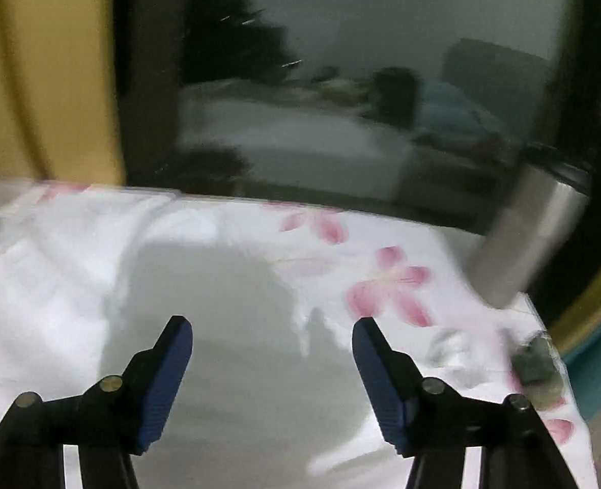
the steel tumbler at 530,238 z distance from camera: 23.3 centimetres.
farther from lens, the garment at 21,304 or the spot at pixel 54,169: The spot at pixel 54,169.
camera distance difference the spot at pixel 342,103 vs the spot at pixel 41,270: 33.5 centimetres.
